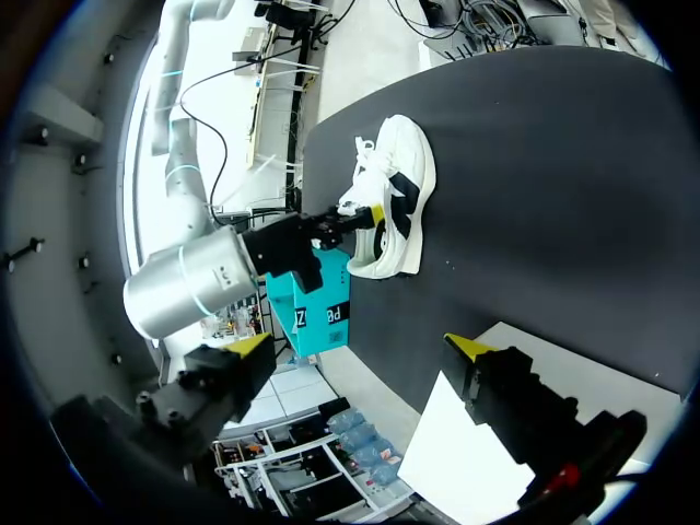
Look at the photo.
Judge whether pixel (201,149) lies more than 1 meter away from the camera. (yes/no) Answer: Yes.
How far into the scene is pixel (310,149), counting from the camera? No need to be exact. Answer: 77 centimeters.
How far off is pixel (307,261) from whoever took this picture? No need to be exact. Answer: 29 centimeters.
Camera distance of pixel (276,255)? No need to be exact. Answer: 27 centimeters.
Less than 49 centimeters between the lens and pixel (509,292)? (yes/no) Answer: Yes.
